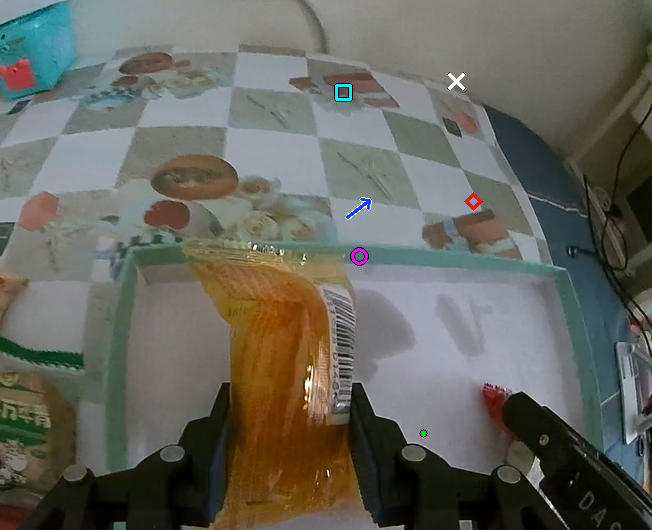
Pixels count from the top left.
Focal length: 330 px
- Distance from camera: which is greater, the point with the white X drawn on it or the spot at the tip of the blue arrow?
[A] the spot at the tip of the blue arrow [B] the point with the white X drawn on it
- B
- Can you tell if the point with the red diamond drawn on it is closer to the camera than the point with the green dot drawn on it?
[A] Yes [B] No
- B
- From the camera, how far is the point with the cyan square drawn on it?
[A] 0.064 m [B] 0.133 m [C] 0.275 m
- C
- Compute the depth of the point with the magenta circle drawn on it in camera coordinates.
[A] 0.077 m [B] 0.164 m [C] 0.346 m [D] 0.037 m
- B
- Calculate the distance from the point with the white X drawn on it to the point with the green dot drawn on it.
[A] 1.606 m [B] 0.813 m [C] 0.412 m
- C
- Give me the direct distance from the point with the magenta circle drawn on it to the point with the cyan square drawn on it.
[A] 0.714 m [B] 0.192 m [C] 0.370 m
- B
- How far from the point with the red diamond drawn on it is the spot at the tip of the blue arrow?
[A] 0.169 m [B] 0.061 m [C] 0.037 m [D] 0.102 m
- D
